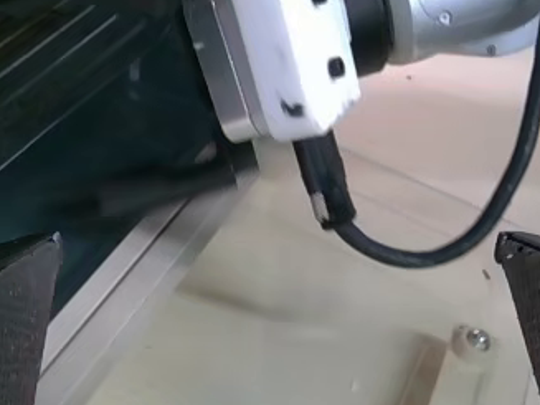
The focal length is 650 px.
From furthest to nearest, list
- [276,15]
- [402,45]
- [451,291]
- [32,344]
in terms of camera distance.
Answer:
[451,291] > [402,45] > [276,15] > [32,344]

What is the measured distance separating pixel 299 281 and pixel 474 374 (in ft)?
0.269

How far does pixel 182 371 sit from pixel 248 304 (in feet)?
0.141

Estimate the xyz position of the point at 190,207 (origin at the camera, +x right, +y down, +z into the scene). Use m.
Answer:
(-0.031, 0.002, 0.252)

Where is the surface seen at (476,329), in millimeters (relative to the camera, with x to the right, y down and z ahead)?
(88, 55, 286)

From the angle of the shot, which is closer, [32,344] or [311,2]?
[32,344]

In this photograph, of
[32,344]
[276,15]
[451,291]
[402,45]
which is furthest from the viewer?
[451,291]

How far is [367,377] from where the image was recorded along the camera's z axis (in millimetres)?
267

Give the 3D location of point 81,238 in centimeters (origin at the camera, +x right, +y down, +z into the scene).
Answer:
(-6.9, 1.3, 23.4)

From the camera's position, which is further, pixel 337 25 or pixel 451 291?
pixel 451 291

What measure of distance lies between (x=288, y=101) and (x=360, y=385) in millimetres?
134

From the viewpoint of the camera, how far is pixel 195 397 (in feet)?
0.809

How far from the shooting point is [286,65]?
6.95 inches

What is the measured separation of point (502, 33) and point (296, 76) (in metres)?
0.095

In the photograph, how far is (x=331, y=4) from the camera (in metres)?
0.179

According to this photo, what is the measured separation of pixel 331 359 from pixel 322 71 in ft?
0.443

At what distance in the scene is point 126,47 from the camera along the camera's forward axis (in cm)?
28.0

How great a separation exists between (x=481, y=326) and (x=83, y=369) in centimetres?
17.7

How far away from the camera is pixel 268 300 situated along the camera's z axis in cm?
28.4

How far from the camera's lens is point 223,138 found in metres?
0.218

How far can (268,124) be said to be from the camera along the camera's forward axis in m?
0.187

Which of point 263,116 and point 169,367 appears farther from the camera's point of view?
point 169,367

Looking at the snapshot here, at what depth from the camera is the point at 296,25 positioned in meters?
0.174
